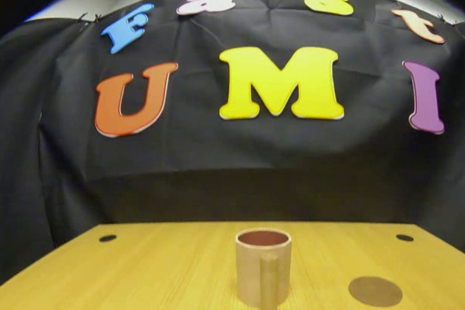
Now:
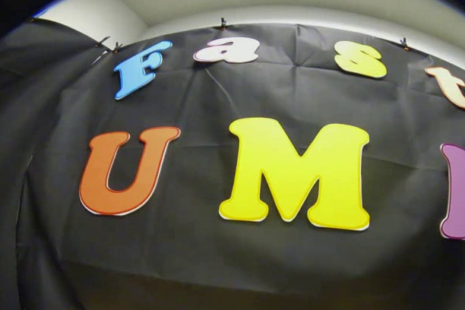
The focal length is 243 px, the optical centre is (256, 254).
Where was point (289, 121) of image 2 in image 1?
[268, 48]
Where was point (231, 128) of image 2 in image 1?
[221, 57]
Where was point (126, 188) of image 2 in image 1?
[138, 112]
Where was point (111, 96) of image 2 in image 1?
[106, 52]
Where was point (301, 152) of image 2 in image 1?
[281, 67]
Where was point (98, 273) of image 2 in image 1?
[123, 182]
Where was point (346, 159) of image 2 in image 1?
[319, 70]
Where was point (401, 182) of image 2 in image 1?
[370, 86]
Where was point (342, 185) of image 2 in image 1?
[317, 87]
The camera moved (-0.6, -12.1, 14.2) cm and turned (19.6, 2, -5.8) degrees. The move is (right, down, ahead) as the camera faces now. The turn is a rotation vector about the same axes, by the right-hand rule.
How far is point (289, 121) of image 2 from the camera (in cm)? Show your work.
Match in image 1: (268, 48)
Lens distortion: too large to triangulate
Estimated depth ≈ 52.4 cm
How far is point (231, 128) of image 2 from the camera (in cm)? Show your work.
Match in image 1: (221, 57)
Lens distortion: too large to triangulate
Estimated depth ≈ 52.6 cm
